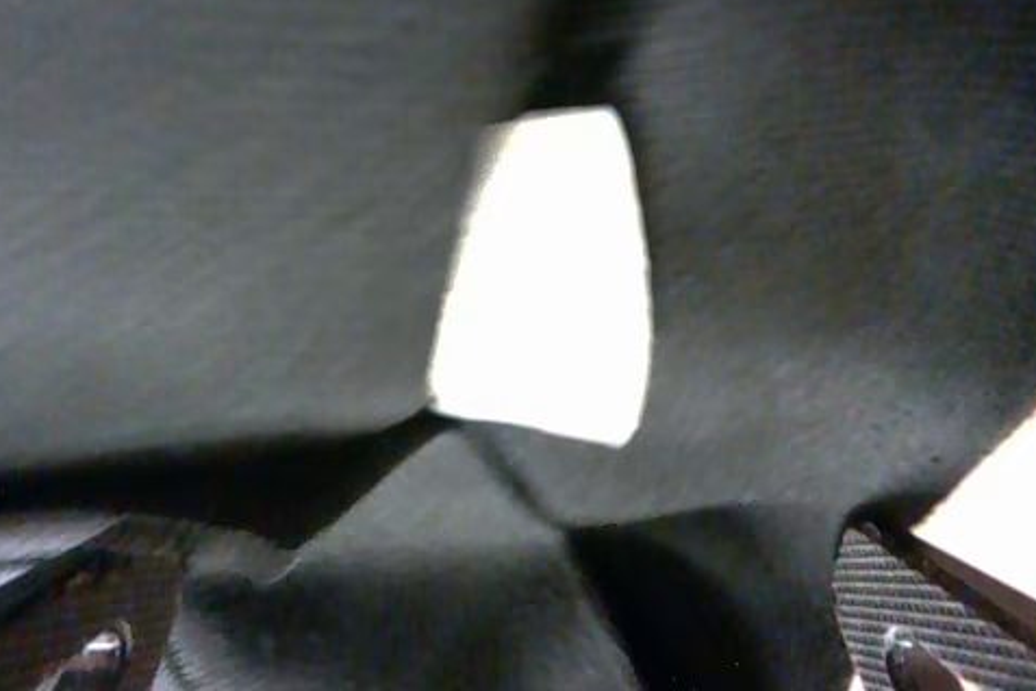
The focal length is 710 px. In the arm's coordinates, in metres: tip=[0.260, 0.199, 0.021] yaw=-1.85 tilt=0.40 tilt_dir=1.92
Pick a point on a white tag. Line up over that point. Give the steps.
White tag: at (544, 340)
Where the gripper would land: (548, 443)
Offset right in the image ≈ -0.001 m
Offset up in the image ≈ 0.019 m
Image right, in the arm's axes = (cos(yaw), sin(yaw)) = (cos(-1.85), sin(-1.85)) = (-0.276, -0.961)
Image up, in the arm's axes = (-sin(yaw), cos(yaw)) = (0.961, -0.276)
Move = offset right · image right + offset up · image up = -0.001 · (-0.276, -0.961) + 0.019 · (0.961, -0.276) = (0.019, -0.004) m
Target = tip + move = (0.260, 0.199) + (0.019, -0.004) = (0.279, 0.195) m
Length of the move = √(0.019² + (-0.004)²) = 0.019 m
Already lined up (within 0.02 m)? 0.019 < 0.02, so yes
